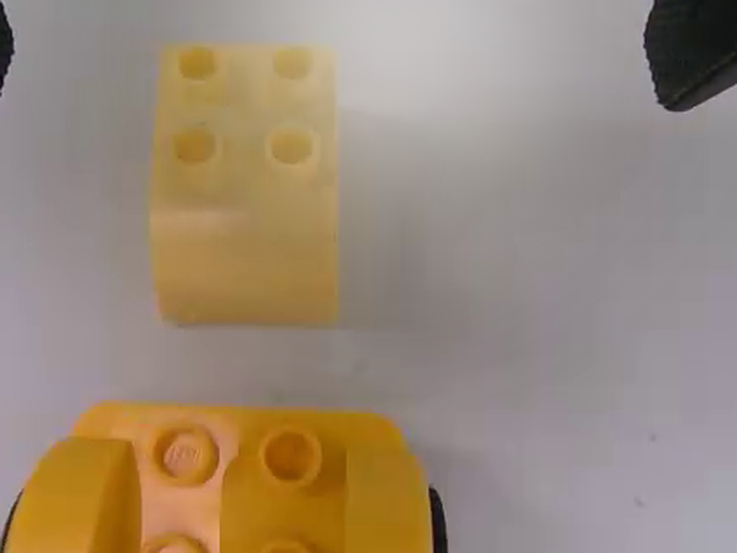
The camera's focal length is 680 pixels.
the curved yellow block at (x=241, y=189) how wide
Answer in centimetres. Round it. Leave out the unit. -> 3
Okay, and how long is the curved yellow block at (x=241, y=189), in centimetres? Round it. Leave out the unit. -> 5
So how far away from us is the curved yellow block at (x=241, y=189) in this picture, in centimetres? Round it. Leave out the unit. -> 11
